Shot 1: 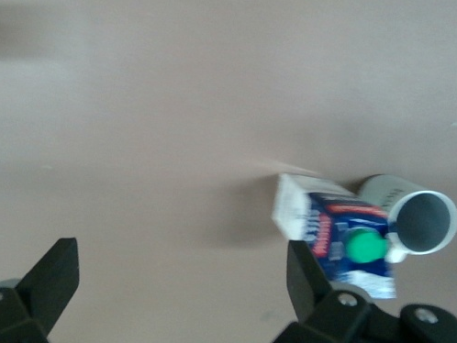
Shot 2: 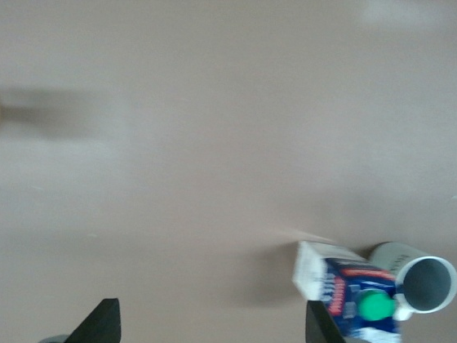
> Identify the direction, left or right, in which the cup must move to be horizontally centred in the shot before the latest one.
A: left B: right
A
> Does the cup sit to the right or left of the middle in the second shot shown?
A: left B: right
B
